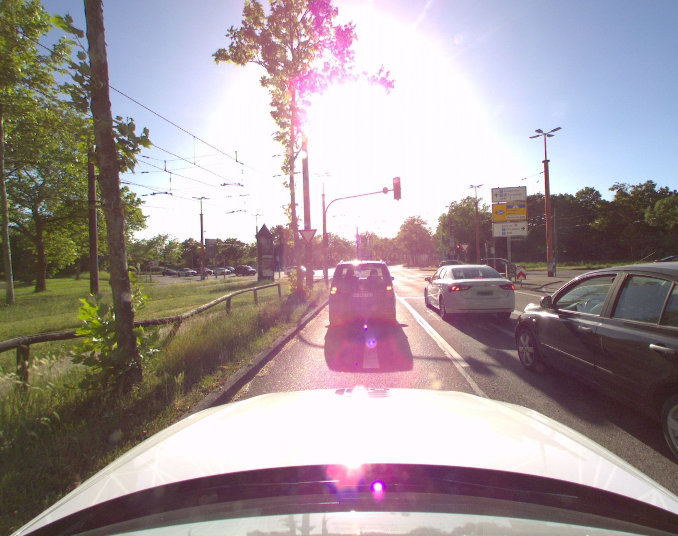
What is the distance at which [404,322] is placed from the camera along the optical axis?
28.1ft

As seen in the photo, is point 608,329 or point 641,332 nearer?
point 641,332

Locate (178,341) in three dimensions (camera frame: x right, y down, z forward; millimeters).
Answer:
(-2358, 1063, 5074)

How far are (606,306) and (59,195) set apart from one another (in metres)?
34.9

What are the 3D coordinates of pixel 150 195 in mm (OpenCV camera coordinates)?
(-9469, -3637, 17294)

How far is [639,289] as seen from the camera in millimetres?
3038

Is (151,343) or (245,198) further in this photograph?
(245,198)

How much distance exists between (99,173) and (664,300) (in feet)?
19.0

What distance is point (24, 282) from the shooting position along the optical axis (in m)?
37.8

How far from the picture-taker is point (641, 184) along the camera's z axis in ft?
195

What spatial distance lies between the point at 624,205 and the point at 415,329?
72684 mm

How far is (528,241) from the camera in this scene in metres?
63.6

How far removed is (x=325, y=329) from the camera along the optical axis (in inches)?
311

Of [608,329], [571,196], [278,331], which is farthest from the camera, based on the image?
[571,196]

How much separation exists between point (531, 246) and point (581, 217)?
9495 mm

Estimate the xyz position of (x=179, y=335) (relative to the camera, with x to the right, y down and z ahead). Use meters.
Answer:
(-2.29, 0.97, 4.97)

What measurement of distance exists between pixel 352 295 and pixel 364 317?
1.13 metres

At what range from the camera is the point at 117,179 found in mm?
3782

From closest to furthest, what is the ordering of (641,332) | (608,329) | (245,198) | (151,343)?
(641,332)
(608,329)
(151,343)
(245,198)

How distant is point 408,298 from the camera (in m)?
14.1

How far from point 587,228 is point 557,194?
9.09m

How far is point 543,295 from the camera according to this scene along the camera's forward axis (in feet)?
13.3

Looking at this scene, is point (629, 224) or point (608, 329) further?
point (629, 224)
